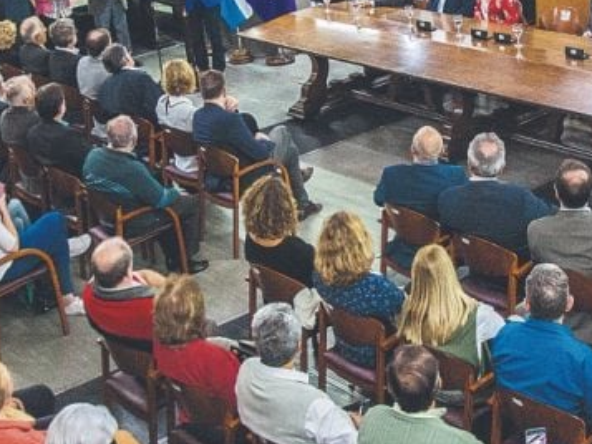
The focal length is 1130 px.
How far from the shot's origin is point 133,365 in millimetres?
4736

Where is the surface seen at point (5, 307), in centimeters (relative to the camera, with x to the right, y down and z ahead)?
(-174, 51, 670)

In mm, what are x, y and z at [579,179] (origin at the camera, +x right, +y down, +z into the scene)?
(1244, -187, 5015)

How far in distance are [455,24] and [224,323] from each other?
3719mm

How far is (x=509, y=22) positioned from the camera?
29.2ft

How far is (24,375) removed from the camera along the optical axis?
19.6 ft

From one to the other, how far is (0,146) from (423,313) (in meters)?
3.91

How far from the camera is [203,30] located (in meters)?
11.0

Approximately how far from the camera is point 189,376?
173 inches

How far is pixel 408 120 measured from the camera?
922cm

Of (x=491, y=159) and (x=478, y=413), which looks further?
(x=491, y=159)

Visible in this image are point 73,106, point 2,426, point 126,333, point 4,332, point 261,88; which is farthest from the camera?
point 261,88

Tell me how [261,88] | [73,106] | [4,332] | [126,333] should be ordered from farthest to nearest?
[261,88] > [73,106] > [4,332] > [126,333]

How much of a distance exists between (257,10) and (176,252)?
5404mm

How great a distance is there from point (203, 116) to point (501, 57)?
2.39 metres

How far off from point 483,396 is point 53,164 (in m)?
3.30

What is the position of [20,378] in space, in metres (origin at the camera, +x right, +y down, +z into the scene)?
(-1.46, 0.83, 5.94)

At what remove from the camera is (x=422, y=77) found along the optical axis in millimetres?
7744

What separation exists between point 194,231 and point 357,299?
2.37 metres

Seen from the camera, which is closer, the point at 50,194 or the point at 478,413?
the point at 478,413

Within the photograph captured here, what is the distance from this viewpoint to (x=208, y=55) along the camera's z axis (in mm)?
11219

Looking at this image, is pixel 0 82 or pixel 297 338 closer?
pixel 297 338

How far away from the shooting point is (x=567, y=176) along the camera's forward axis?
5028 mm
